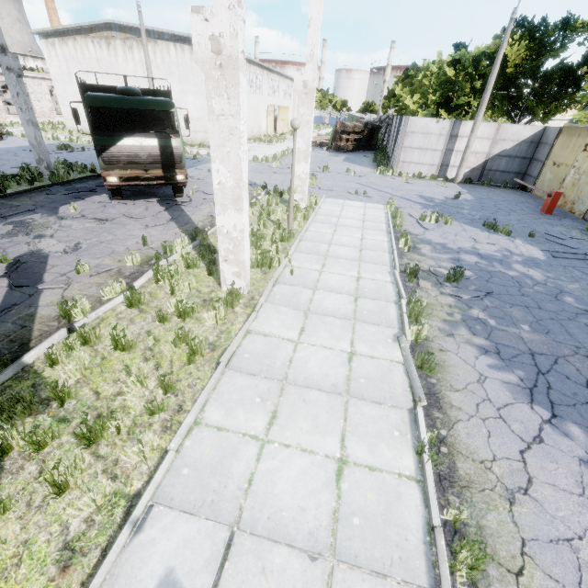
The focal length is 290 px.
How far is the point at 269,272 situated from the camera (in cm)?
777

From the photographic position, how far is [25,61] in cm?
6294

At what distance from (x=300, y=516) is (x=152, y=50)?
34.5 meters

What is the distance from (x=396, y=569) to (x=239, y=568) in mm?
1505

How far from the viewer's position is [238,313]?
6145mm

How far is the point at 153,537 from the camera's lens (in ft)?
9.55

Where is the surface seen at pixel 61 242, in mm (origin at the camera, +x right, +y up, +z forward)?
(-6765, 1508, 8539)

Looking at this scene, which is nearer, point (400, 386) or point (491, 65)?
point (400, 386)

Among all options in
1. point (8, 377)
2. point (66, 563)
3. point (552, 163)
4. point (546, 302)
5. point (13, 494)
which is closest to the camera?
point (66, 563)

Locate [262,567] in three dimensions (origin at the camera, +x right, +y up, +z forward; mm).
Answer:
(-298, -2566, 2760)

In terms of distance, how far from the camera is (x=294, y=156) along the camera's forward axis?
898 cm

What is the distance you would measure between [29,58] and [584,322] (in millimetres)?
99928

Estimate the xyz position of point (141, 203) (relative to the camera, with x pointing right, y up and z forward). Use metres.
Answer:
(-6.24, 3.69, 12.00)

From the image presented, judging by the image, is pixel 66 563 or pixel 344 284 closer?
pixel 66 563

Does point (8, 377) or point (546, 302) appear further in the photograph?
point (546, 302)

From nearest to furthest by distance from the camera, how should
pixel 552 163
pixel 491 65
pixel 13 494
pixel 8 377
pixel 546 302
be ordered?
pixel 13 494 → pixel 8 377 → pixel 546 302 → pixel 552 163 → pixel 491 65

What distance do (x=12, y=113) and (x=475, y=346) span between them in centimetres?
5237

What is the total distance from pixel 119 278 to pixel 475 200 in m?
17.7

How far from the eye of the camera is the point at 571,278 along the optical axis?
8.58 metres

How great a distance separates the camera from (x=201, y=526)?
2.98m

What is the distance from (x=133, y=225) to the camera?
999cm

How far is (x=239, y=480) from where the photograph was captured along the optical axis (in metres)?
3.42

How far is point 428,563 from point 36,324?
696 centimetres
